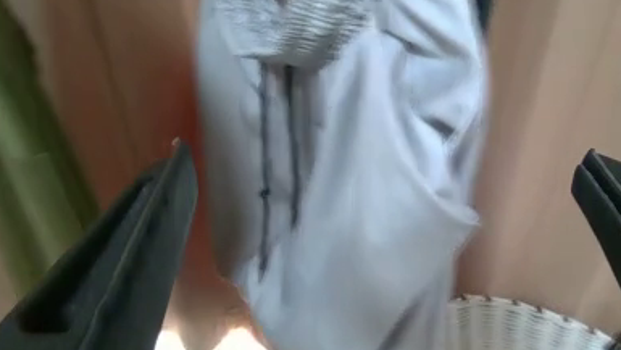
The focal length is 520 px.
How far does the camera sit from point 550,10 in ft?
2.110

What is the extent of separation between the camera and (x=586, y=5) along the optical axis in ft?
2.081

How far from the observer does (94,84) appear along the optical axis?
0.690 m

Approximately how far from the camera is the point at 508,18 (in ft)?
2.152

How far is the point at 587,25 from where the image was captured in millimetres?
650

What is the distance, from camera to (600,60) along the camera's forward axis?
0.675 metres

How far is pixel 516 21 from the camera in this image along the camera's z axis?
659mm

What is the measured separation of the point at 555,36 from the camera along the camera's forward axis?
2.181ft
